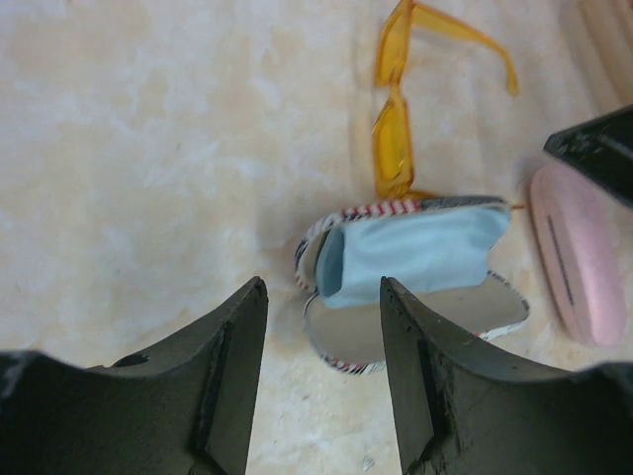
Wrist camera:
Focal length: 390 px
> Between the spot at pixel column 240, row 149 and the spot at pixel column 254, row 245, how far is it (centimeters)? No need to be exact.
6cm
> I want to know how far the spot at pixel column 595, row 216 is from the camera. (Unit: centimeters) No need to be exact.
32cm
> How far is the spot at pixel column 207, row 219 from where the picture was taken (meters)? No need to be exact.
0.23m
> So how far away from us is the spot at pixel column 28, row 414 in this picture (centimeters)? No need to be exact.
4cm
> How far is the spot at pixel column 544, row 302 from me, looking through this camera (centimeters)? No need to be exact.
33cm
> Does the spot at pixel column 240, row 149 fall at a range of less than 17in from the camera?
yes
